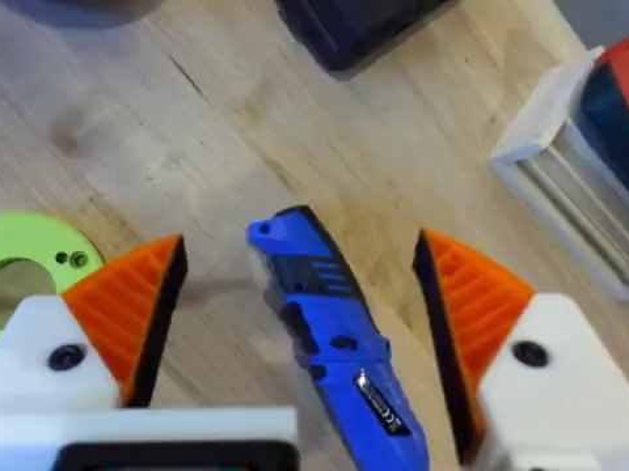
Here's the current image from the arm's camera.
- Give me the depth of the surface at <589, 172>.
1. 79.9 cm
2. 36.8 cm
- 2. 36.8 cm
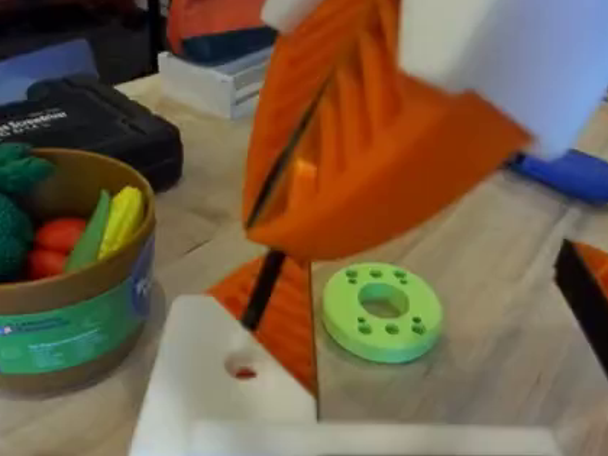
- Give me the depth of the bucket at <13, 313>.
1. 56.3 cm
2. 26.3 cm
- 2. 26.3 cm
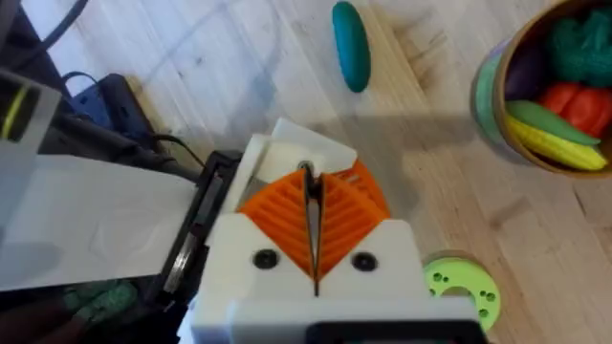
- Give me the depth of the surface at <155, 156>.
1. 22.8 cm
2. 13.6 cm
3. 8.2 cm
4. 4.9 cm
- 1. 22.8 cm
